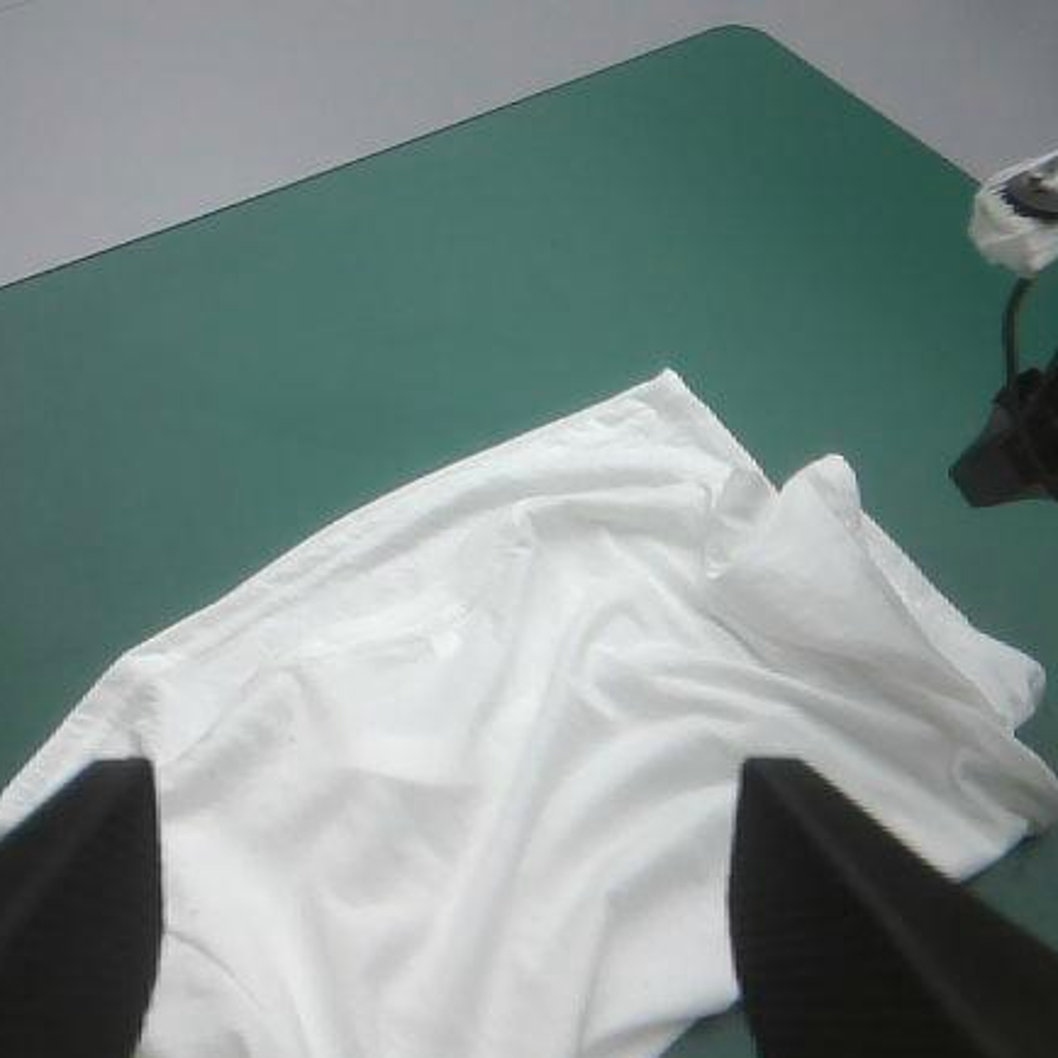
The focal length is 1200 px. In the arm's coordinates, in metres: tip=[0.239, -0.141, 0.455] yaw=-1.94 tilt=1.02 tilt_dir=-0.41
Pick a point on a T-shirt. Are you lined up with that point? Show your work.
T-shirt: at (503, 781)
Spot straight below the gripper: below the image
Offset right in the image ≈ 0.052 m
Offset up in the image ≈ 0.194 m
Image right, in the arm's axes = (cos(yaw), sin(yaw)) = (cos(-1.94), sin(-1.94)) = (-0.361, -0.933)
Image up, in the arm's axes = (-sin(yaw), cos(yaw)) = (0.933, -0.361)
Move = offset right · image right + offset up · image up = 0.052 · (-0.361, -0.933) + 0.194 · (0.933, -0.361) = (0.162, -0.119) m
Target = tip + move = (0.239, -0.141) + (0.162, -0.119) = (0.401, -0.260) m
Distance to move = √(0.162² + (-0.119)²) = 0.201 m
Lined up (within 0.02 m)? 0.201 ≥ 0.02, so no
